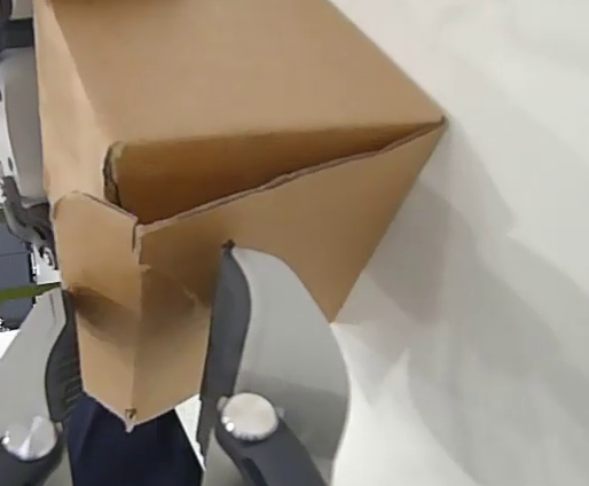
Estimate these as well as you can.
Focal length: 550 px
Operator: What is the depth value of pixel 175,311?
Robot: Around 0.117 m.
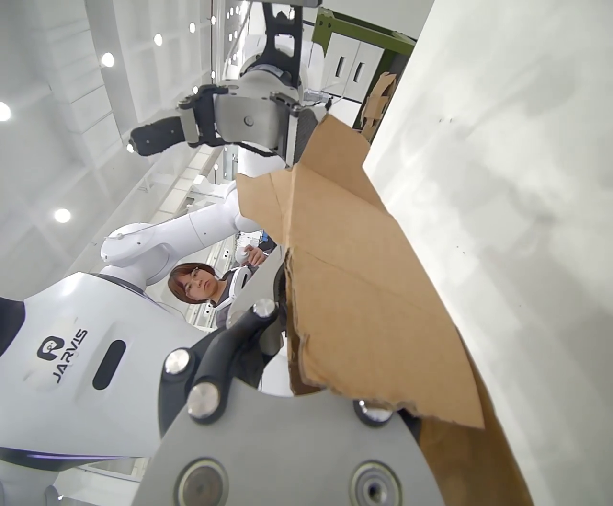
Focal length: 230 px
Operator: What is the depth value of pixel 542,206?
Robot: Around 0.156 m.
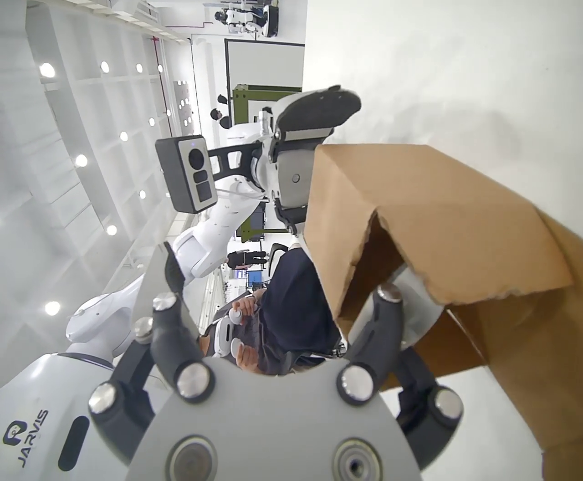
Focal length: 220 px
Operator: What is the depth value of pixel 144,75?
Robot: Around 5.560 m.
